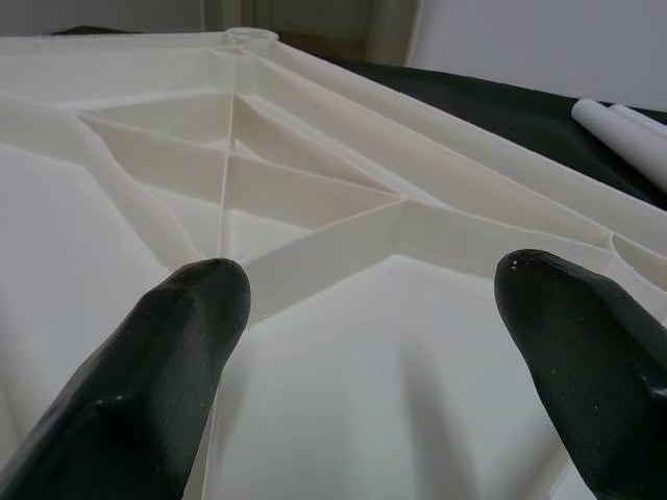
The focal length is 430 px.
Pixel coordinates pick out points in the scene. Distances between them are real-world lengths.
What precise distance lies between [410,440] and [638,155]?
1.208 ft

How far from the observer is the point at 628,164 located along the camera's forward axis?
0.389 m

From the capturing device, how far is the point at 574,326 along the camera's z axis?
7.4 centimetres

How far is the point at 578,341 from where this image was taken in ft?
0.236

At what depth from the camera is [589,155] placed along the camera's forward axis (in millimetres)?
399

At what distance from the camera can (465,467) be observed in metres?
0.131

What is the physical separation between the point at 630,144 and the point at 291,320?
0.383 m

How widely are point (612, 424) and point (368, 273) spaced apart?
0.136m

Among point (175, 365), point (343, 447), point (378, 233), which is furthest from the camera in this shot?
point (378, 233)

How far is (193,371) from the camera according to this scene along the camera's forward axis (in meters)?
0.070

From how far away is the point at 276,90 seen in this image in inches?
13.62

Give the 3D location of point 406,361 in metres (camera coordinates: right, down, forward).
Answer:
(0.026, 0.042, 0.159)

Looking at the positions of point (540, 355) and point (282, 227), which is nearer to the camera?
point (540, 355)

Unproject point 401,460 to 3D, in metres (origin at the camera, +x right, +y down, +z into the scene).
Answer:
(0.020, 0.066, 0.131)

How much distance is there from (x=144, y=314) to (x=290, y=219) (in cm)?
14.7

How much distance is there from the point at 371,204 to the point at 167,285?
0.136 m

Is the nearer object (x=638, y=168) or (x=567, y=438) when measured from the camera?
(x=567, y=438)

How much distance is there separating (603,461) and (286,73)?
33.7 centimetres

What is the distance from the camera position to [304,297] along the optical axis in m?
0.177

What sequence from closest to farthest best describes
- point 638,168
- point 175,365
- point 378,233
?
1. point 175,365
2. point 378,233
3. point 638,168

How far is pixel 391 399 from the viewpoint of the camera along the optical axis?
0.483 ft

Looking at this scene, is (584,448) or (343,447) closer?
(584,448)

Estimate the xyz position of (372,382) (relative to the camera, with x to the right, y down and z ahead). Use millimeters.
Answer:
(12, 48, 152)
